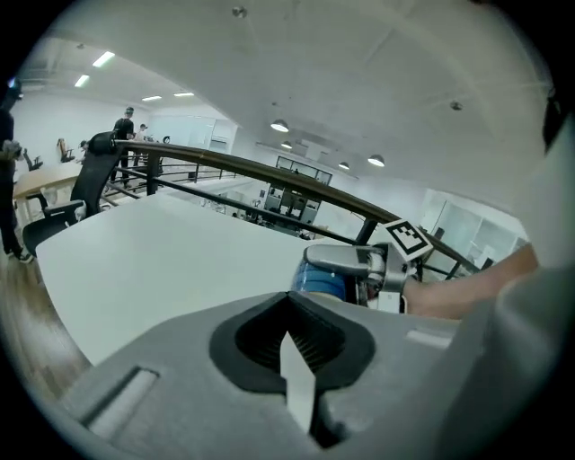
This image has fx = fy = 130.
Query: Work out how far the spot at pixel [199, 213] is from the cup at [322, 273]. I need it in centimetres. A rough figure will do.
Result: 55 centimetres.
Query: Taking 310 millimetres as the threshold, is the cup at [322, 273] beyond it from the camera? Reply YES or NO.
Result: NO.
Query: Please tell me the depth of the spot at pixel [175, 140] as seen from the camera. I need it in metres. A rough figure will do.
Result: 3.90 metres.
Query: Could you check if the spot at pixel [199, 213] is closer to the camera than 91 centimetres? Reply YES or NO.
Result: YES.
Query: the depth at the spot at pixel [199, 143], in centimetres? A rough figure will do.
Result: 428 centimetres.
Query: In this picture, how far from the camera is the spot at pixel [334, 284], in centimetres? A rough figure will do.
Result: 16 centimetres.
